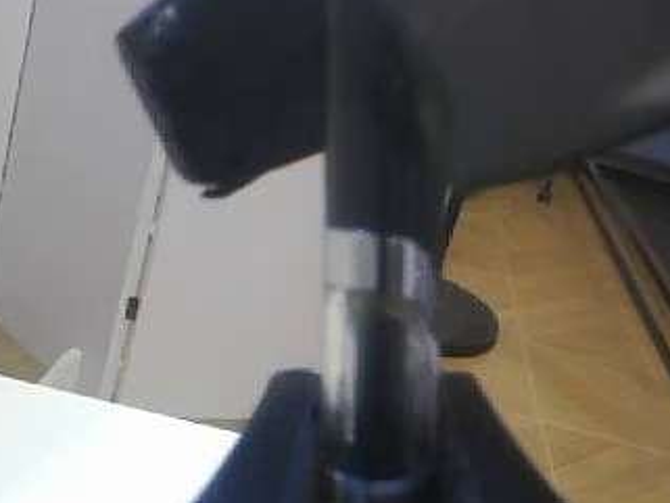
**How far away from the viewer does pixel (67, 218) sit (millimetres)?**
1765

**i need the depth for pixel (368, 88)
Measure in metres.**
0.080

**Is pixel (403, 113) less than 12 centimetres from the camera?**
Yes.

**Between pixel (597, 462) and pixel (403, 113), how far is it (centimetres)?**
225.8

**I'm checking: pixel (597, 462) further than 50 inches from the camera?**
Yes.

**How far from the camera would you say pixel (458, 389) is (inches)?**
4.5

